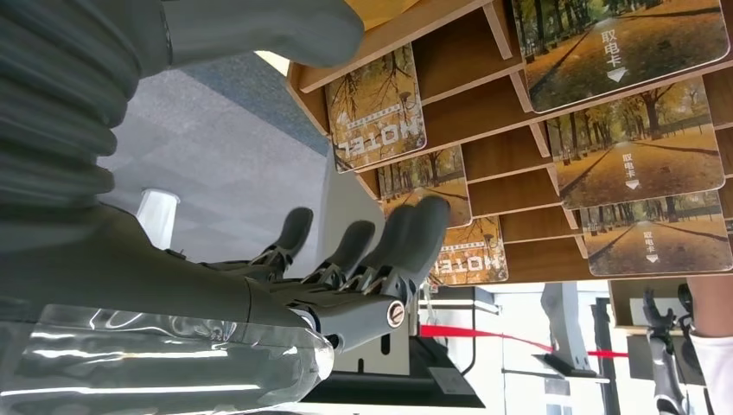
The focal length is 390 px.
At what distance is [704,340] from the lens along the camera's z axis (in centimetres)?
66.8

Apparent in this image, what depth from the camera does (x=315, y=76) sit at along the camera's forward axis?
181 millimetres
